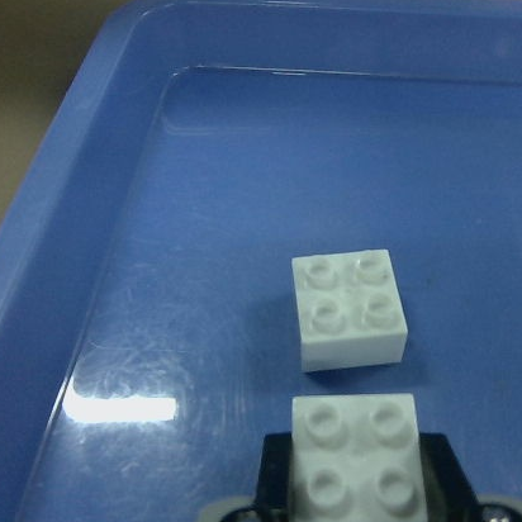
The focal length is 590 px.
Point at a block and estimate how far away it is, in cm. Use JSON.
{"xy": [357, 485], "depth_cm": 13.6}
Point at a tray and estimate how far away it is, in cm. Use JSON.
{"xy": [518, 145], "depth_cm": 24.9}
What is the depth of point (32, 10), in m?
0.317
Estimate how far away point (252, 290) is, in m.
0.204
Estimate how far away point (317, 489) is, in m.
0.135
